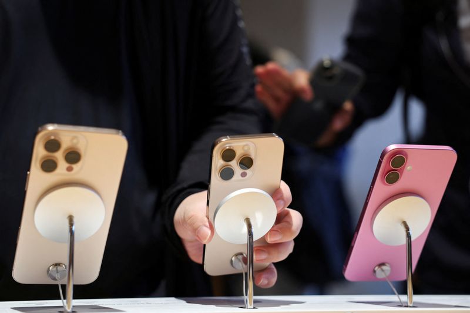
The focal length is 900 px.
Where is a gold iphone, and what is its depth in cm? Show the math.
Location: (67, 173)
Edges: (43, 282), (89, 127)
Size in the image = sqrt((89 - 43)**2 + (282 - 127)**2) = 162 px
Real size ~ 14.3 cm
Distance from the camera = focal length * real size / size in the image = 900 * 14.3 / 162 = 79.4 cm
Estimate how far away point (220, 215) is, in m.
0.84
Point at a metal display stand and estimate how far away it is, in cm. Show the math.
Location: (241, 222)
Edges: (245, 189), (245, 308)
Size in the image = 308 - 189 = 119 px
Real size ~ 11.1 cm
Distance from the camera = focal length * real size / size in the image = 900 * 11.1 / 119 = 83.9 cm
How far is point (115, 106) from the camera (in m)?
1.03
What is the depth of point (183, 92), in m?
1.08
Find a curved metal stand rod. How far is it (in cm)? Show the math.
Location: (250, 262)
Edges: (248, 218), (250, 308)
Size in the image = sqrt((250 - 248)**2 + (308 - 218)**2) = 90 px
Real size ~ 8.5 cm
Distance from the camera = focal length * real size / size in the image = 900 * 8.5 / 90 = 85.0 cm
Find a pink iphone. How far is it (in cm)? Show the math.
Location: (384, 194)
Edges: (357, 280), (431, 145)
Size in the image = sqrt((431 - 357)**2 + (280 - 145)**2) = 154 px
Real size ~ 15.3 cm
Distance from the camera = focal length * real size / size in the image = 900 * 15.3 / 154 = 89.4 cm
